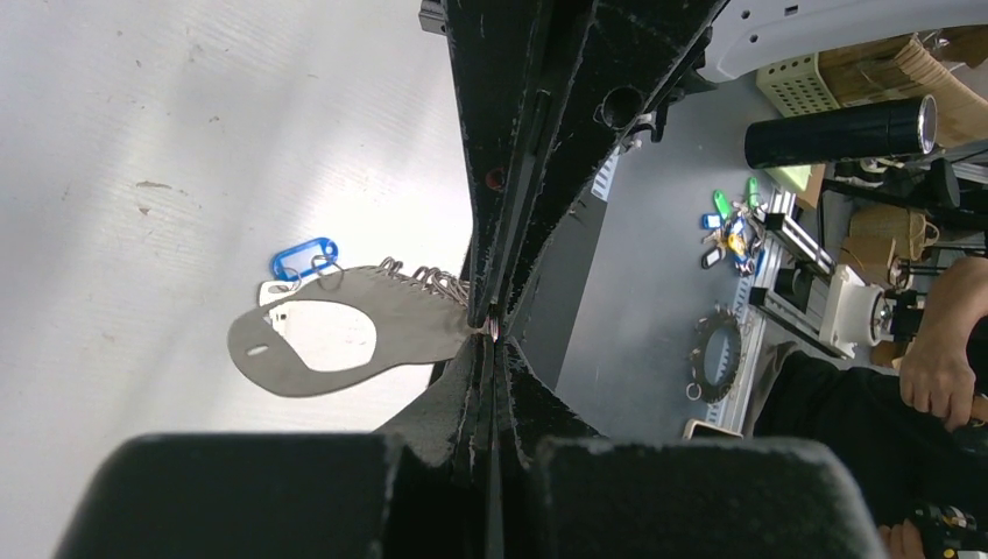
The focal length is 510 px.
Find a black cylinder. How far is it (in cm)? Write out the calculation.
Position in the image: (887, 128)
Edge pixels: (837, 109), (844, 159)
Apparent size = √((844 − 837)² + (159 − 109)²) = 50 px
Real size ≈ 6.6 cm
Distance = focal length × real size ÷ apparent size = 510 × 6.6 ÷ 50 = 67.3 cm
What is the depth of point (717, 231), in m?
0.712
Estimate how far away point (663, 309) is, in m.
0.649
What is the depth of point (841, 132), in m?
0.658
